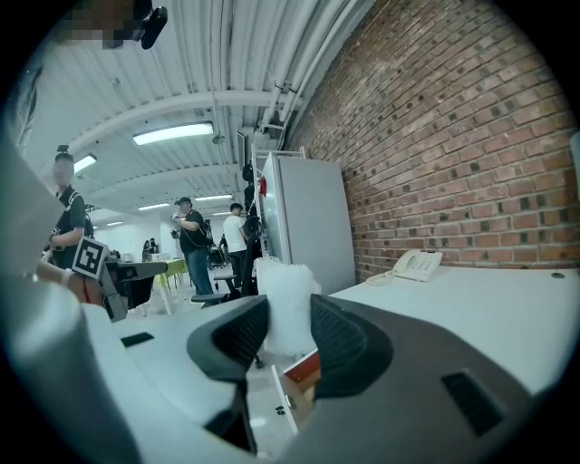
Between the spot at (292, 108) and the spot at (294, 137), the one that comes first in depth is the spot at (292, 108).
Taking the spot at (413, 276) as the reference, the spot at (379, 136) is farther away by 0.247 meters.
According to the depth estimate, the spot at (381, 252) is 0.775 meters from the camera.
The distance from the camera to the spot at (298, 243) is 0.806 meters.
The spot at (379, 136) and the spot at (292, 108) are 1.187 meters apart.
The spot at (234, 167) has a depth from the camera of 2.944 meters.
